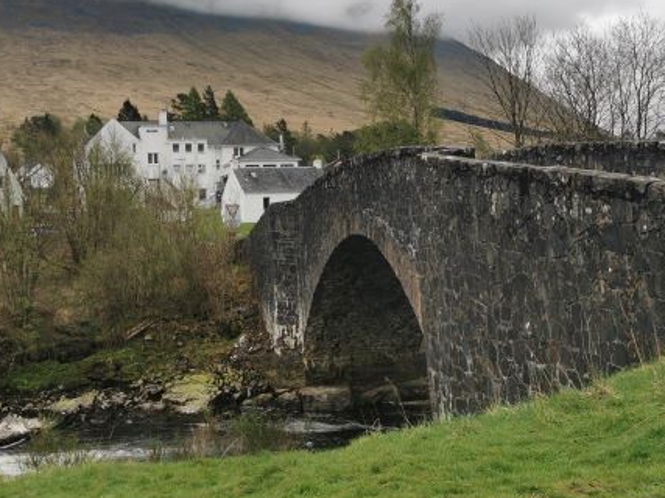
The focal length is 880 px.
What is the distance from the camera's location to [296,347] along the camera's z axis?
3971 cm

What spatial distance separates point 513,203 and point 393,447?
17.0ft

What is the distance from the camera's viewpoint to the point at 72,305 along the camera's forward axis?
43818 millimetres

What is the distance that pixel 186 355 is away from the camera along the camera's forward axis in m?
42.0

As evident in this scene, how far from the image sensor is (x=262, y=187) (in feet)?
250

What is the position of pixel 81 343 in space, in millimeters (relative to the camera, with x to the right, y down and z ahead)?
(-12271, 4634, 42249)

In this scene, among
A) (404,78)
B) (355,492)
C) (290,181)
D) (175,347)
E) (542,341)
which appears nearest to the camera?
(355,492)

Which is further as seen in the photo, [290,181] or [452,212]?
[290,181]

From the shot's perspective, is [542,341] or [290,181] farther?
[290,181]

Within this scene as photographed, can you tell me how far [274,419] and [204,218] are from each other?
18689 millimetres

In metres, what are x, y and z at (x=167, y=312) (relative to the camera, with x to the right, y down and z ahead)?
(-8.50, 3.25, 44.78)

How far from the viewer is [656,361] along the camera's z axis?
9953mm

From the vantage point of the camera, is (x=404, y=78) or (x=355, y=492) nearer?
(x=355, y=492)

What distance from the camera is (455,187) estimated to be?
16.9 m

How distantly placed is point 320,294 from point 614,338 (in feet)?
80.2

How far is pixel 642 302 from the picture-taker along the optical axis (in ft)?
35.8

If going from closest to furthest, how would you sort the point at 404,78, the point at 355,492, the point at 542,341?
the point at 355,492 → the point at 542,341 → the point at 404,78

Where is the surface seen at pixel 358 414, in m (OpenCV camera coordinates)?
(0.97, 6.46, 35.11)

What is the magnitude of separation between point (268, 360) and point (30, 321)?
11991 mm

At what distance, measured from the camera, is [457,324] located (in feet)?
56.8

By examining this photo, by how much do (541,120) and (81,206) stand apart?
78.1 feet

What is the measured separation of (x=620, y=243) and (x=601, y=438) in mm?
3353

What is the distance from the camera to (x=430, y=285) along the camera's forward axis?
18.9 m
